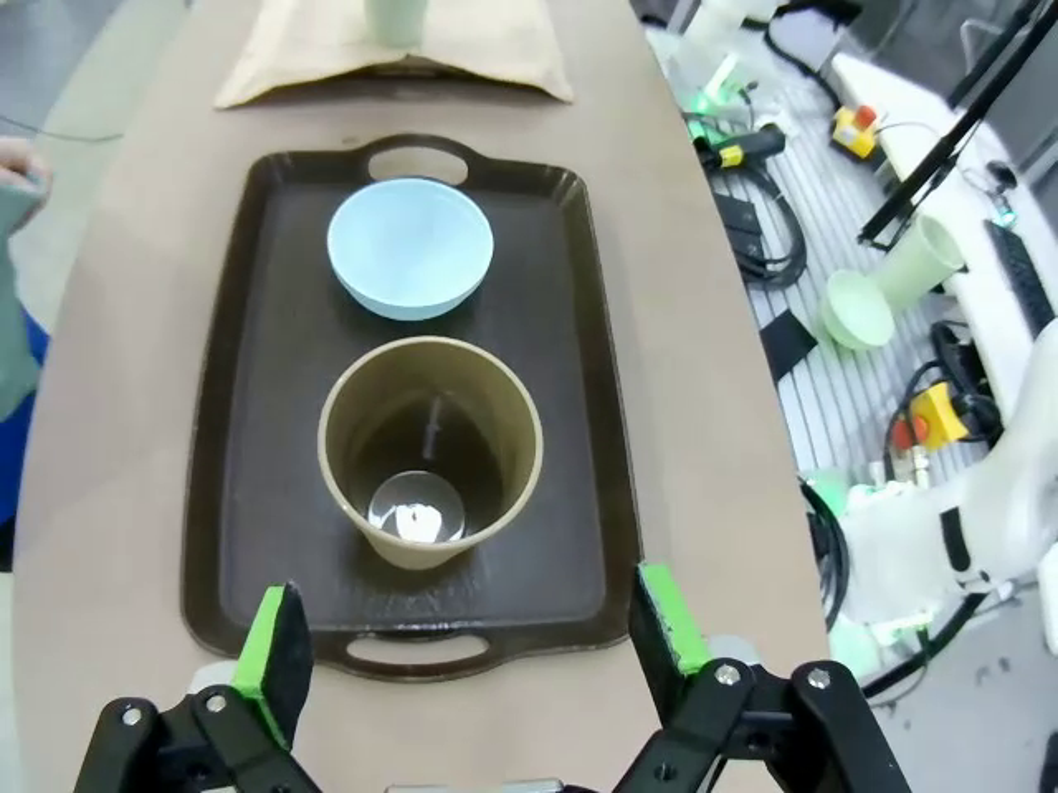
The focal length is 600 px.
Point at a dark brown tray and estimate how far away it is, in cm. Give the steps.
Pixel: (546, 587)
Edges: (200, 391), (622, 422)
Apparent span = sqrt((622 - 200)^2 + (422 - 391)^2) = 423 px
True span: about 28.5 cm
Distance = focal length * true span / apparent span = 600 * 28.5 / 423 = 40.4 cm
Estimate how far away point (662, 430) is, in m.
0.442
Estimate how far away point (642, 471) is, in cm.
42.4
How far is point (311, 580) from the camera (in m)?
0.346
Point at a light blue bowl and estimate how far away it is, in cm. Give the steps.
Pixel: (409, 243)
Edges: (328, 249), (493, 249)
Apparent span = 493 - 328 = 165 px
True span: about 11.2 cm
Distance = focal length * true span / apparent span = 600 * 11.2 / 165 = 40.7 cm
